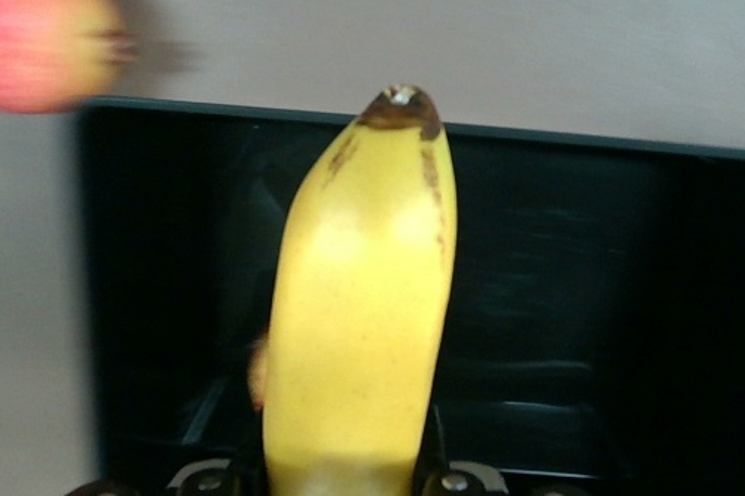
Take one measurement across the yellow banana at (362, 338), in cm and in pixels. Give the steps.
Physical size ~ 3.4 cm
Endpoints: (271, 323), (438, 352)
Size in pixels = sqrt((438 - 271)**2 + (352 - 323)**2) = 169 px
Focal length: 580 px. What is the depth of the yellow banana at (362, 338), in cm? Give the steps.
Depth = focal length * physical size / size in pixels = 580 * 3.4 / 169 = 11.7 cm
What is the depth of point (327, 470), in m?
0.12
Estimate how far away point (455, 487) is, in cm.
11.6
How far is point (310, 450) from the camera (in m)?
0.12
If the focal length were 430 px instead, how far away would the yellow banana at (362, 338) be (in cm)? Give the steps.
Depth = focal length * physical size / size in pixels = 430 * 3.4 / 169 = 8.7 cm
